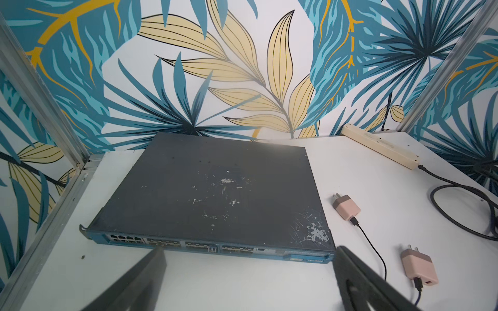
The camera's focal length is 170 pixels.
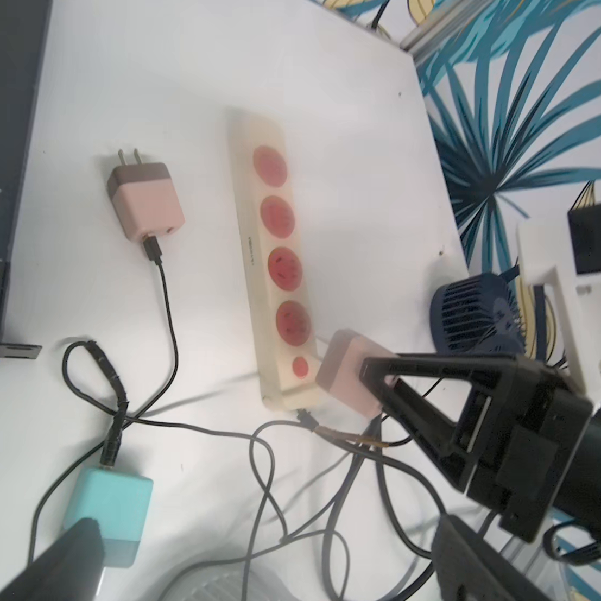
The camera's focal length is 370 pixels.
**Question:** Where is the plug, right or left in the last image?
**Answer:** left

